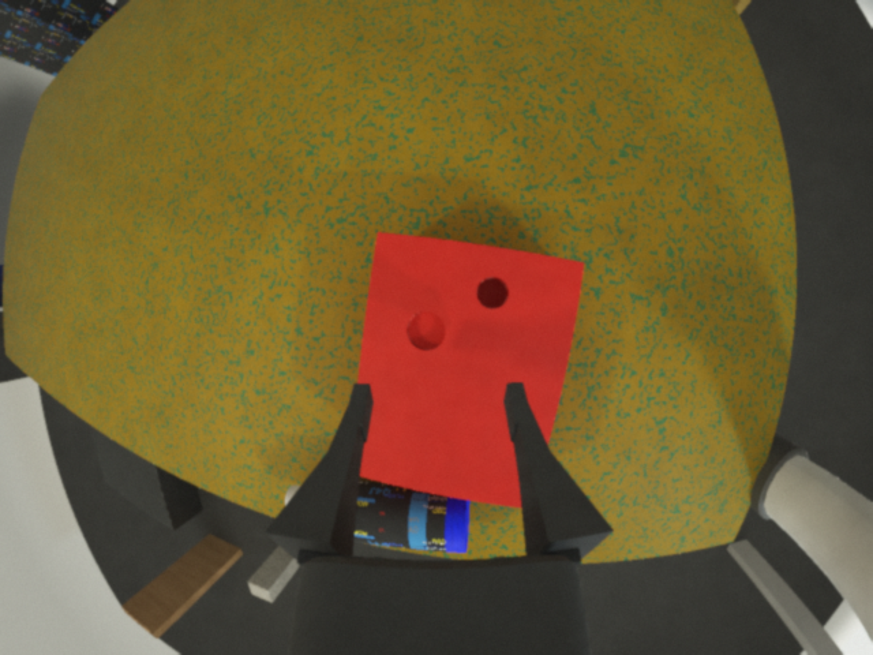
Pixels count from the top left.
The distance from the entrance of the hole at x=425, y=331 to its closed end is 0.7 cm.
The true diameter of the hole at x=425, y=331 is 2.4 cm.
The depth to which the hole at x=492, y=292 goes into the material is 2.1 cm.
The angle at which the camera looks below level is 80 deg.
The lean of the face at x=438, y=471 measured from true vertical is 90 deg.
